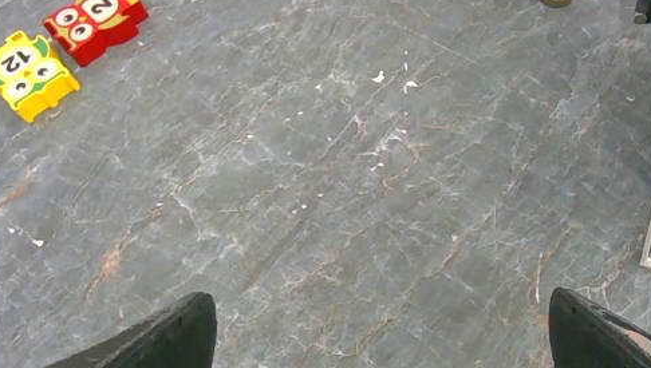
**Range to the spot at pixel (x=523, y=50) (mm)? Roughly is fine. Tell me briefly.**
Approximately 435 millimeters.

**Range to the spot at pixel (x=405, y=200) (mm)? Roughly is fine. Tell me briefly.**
Approximately 389 millimeters.

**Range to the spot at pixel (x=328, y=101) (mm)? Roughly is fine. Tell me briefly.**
Approximately 438 millimeters.

